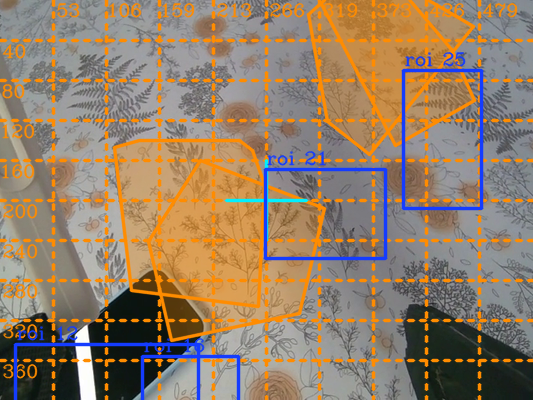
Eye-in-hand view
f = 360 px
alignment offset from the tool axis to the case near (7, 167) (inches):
2 left, 2 up
